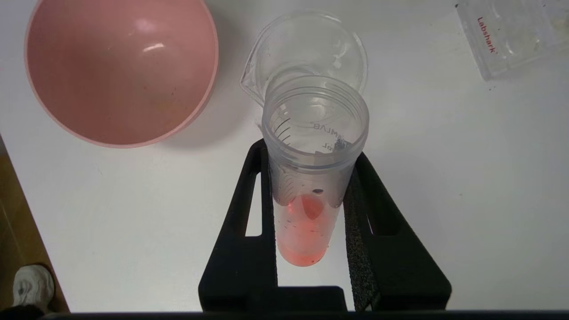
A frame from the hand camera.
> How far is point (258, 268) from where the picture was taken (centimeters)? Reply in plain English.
Roughly 7.0 cm from the viewpoint.
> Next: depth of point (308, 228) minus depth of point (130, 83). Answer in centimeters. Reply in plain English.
Something like -15.9 cm.
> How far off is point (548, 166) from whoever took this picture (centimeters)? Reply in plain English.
Point (548, 166) sits about 30.1 cm away.
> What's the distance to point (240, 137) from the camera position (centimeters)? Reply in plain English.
Point (240, 137) sits about 30.0 cm away.
